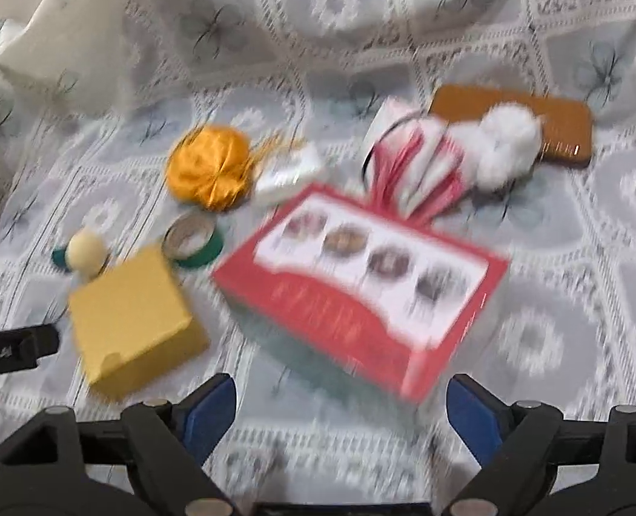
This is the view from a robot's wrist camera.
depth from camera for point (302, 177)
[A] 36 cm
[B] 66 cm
A
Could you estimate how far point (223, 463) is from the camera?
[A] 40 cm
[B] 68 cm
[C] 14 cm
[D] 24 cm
D
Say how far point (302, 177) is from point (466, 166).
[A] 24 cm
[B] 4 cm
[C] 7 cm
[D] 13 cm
D
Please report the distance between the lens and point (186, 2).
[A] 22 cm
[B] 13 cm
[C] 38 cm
C
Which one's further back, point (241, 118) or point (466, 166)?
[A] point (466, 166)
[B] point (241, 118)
B
